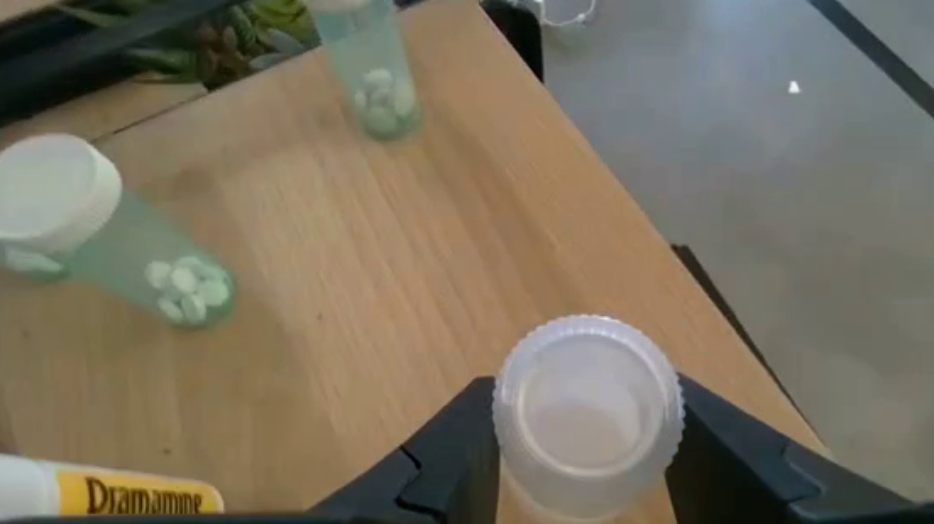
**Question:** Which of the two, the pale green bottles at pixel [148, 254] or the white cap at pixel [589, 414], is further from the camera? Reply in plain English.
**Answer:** Of the pale green bottles at pixel [148, 254] and the white cap at pixel [589, 414], the camera is farther from the pale green bottles.

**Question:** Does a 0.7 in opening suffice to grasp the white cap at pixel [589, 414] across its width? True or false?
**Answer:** False

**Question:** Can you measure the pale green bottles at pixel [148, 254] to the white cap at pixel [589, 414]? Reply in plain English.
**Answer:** The 3D distance between the pale green bottles at pixel [148, 254] and the white cap at pixel [589, 414] comes to 4.8 in.

